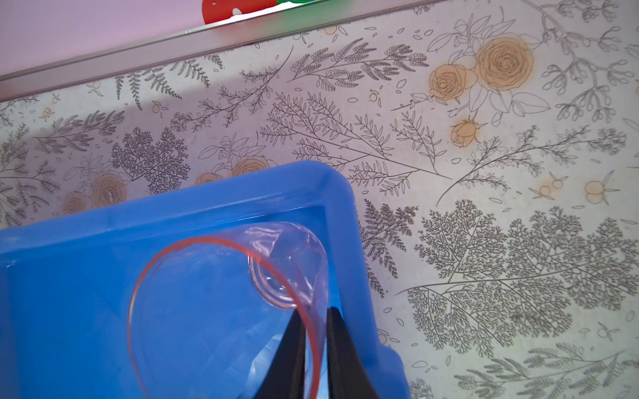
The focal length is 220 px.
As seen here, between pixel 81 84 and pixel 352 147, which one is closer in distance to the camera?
pixel 352 147

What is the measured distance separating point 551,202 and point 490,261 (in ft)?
0.191

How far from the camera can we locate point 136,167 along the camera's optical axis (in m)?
0.214

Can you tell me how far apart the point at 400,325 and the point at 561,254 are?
0.123 m

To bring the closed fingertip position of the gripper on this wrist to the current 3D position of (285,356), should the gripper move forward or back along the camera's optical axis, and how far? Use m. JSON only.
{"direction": "back", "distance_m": 0.027}

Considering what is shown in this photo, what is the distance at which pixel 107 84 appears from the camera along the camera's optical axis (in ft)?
0.732

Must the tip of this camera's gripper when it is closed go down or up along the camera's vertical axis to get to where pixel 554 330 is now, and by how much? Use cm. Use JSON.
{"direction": "down", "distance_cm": 4.0}

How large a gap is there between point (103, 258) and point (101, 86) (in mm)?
159

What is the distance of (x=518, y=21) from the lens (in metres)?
0.169

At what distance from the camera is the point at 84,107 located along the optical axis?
0.226 metres

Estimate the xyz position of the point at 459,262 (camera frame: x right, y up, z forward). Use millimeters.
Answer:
(108, -48, 169)

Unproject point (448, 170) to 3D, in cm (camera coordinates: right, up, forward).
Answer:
(10.2, 1.7, 17.3)

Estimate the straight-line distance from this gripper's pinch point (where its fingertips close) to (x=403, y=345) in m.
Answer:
0.121

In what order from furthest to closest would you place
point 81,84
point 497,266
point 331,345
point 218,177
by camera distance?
point 81,84, point 218,177, point 497,266, point 331,345

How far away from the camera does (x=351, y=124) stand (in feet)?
0.607

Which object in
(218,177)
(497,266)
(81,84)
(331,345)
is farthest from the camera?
(81,84)

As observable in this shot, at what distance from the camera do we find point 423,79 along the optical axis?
17.7 cm

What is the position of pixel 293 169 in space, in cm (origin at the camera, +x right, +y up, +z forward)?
(-0.9, 0.9, 9.0)

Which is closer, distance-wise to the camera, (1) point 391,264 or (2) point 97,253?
(1) point 391,264

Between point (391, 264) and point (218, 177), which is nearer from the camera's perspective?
point (391, 264)

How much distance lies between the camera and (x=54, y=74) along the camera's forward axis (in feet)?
0.783

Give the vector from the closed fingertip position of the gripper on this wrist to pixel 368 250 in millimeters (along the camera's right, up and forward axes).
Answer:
(43, 8, 85)

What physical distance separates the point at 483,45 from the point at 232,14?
22.2 centimetres

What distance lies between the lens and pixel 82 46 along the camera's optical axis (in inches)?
9.21

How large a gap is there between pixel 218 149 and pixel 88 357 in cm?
22.0

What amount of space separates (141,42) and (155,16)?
1.46 inches

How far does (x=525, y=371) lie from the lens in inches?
6.33
